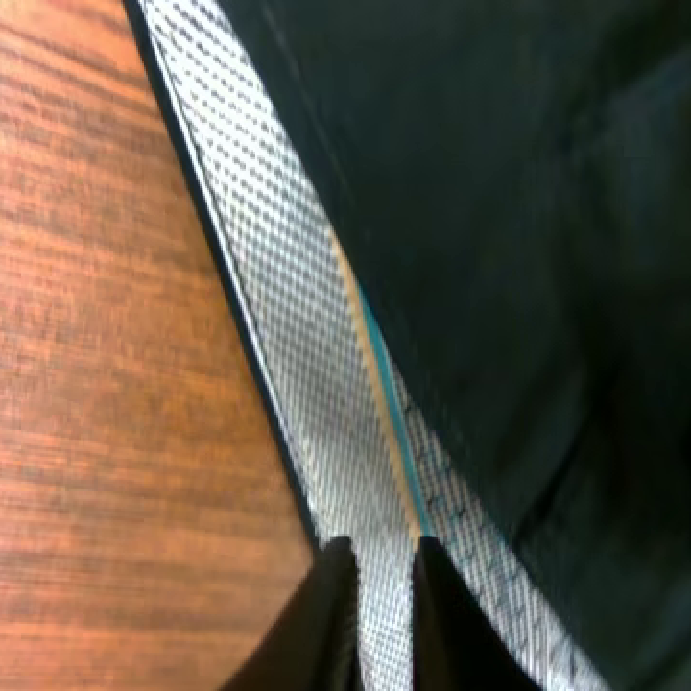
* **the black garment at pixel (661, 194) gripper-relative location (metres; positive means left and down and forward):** [-0.055, -0.045, 0.056]
